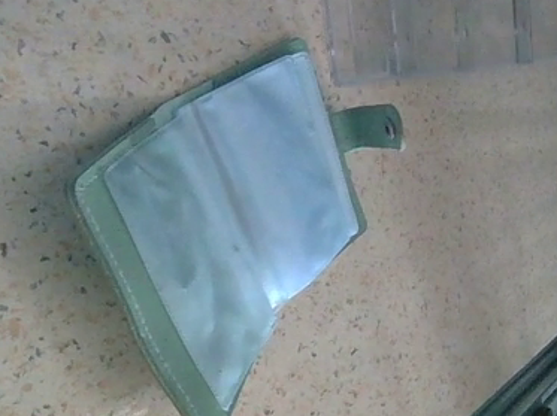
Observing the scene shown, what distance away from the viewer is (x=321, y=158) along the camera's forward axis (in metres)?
0.27

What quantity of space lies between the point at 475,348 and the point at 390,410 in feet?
0.39

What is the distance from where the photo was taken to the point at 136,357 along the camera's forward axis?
0.22 metres

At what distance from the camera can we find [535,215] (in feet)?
1.68

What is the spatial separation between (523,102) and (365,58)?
232mm

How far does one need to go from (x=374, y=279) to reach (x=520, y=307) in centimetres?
23.0

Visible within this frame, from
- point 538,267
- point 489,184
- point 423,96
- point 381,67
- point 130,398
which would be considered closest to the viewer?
point 130,398

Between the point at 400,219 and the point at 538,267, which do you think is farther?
the point at 538,267

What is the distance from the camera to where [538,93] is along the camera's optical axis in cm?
51.2

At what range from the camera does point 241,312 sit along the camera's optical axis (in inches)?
9.04

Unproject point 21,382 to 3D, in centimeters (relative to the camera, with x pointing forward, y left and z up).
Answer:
(18.7, 8.0, -5.5)

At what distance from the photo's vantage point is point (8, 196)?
0.19 metres

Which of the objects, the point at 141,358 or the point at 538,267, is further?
the point at 538,267

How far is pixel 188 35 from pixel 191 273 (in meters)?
0.10

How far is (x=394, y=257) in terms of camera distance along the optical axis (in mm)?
341

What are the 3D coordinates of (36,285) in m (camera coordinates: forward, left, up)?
(0.192, 0.076, -0.025)

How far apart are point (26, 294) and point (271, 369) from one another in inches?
4.62

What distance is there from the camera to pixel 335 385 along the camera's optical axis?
0.30 meters

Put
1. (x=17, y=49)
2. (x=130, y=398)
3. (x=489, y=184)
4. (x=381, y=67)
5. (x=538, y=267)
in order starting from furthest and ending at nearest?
(x=538, y=267) > (x=489, y=184) > (x=381, y=67) > (x=130, y=398) > (x=17, y=49)

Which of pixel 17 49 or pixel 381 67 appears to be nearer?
pixel 17 49

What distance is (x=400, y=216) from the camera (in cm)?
34.5

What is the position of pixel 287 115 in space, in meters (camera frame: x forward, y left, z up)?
(0.257, -0.004, 0.040)

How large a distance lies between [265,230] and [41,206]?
87mm
